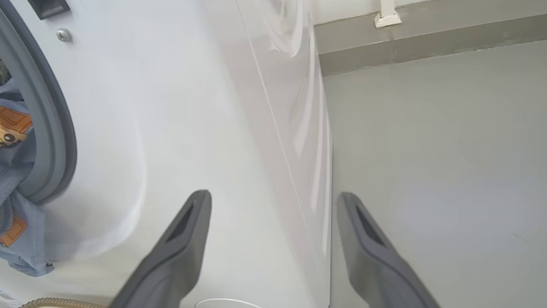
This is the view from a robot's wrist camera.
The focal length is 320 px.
1. Compute the depth difference, the spot at <224, 182> minus the spot at <136, 69>. Use mm. Leave out the unit.
52
2. Compute the depth difference, the spot at <300, 225> minus the spot at <28, 100>. Use mm. Leave out the unit.
85
3. Compute the depth difference, the spot at <331, 283> minus the spot at <251, 130>. Use mm. Leave out the unit.
280
4. Checking: how far is the spot at <413, 220> from my camera right now in mm? Leave out the unit.
525
5. What's the 3D distance the spot at <28, 100> to the spot at <136, 69> in mm? Leave out the unit.
114
6. Judging from the image, how far is the spot at <251, 130> from the spot at <331, 283> in mm? Leave out the unit.
364
